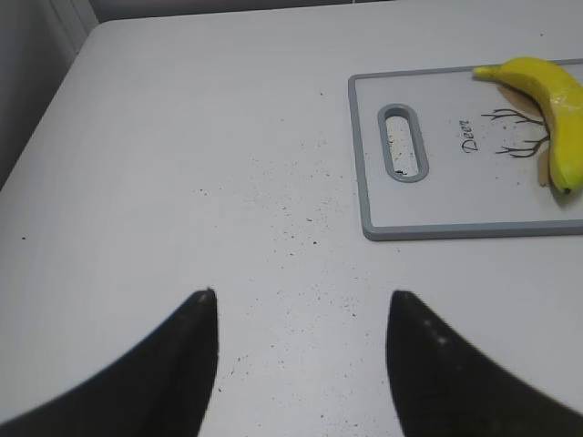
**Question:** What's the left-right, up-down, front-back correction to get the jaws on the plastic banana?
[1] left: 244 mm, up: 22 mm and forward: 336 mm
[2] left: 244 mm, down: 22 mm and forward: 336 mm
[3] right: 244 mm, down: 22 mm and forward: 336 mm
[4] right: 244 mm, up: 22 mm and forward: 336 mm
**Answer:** 4

